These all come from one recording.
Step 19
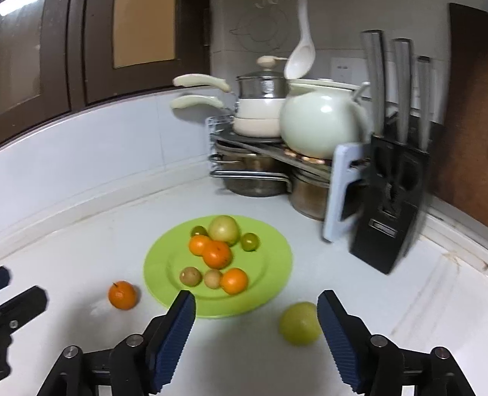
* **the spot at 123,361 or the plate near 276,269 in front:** the spot at 123,361
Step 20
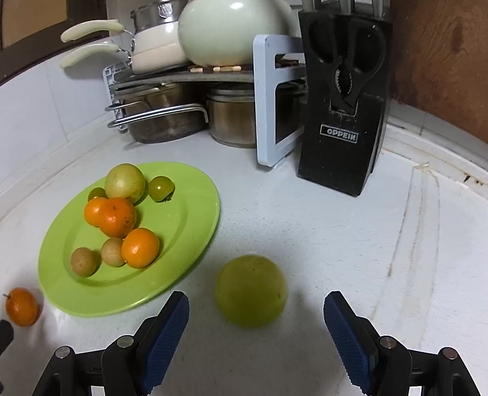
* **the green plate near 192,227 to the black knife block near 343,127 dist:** 0.182 m
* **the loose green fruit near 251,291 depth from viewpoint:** 0.129 m
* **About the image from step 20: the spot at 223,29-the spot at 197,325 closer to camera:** the spot at 197,325
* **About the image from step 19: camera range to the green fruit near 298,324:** 0.208 m
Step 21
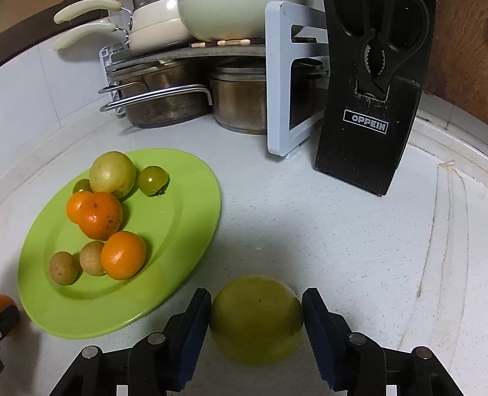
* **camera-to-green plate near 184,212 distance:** 0.190 m
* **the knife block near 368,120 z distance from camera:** 0.180 m
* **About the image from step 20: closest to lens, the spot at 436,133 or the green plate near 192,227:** the green plate near 192,227
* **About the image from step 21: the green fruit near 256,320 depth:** 0.090 m
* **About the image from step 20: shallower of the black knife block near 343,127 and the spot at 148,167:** the black knife block near 343,127
